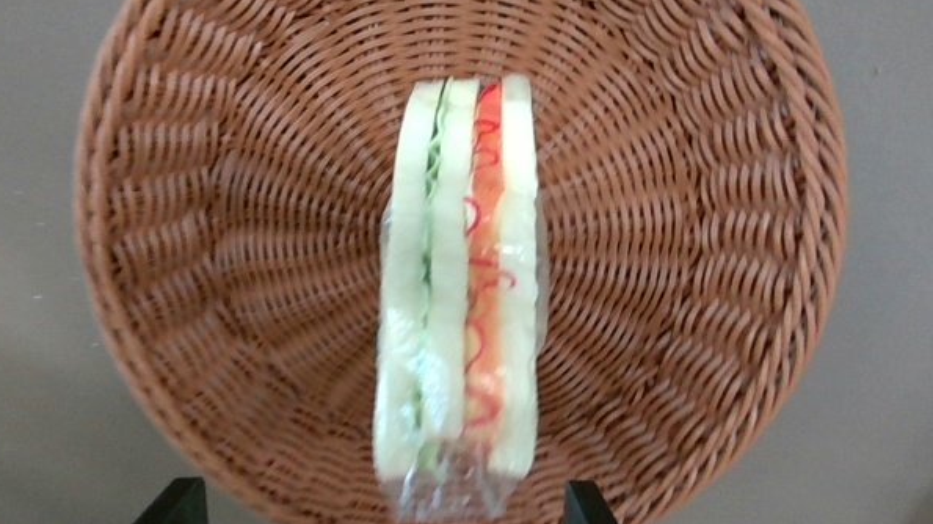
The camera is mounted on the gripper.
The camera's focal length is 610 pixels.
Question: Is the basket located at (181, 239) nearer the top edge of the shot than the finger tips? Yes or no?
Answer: Yes.

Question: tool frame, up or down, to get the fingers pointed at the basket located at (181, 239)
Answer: For pointing at the basket located at (181, 239), the required vertical shift in the gripper's own frame is up.

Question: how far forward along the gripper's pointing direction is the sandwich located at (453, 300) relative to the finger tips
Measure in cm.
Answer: Something like 3.3 cm.

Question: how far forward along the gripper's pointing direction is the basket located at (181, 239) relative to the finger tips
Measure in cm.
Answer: Something like 11.7 cm.

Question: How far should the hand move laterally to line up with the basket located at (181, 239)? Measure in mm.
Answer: Close to 100 mm to the left.

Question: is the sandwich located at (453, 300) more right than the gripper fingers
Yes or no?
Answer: yes

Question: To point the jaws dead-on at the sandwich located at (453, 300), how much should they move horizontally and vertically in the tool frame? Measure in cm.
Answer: You'd move 1.8 cm to the right and 4.5 cm up.

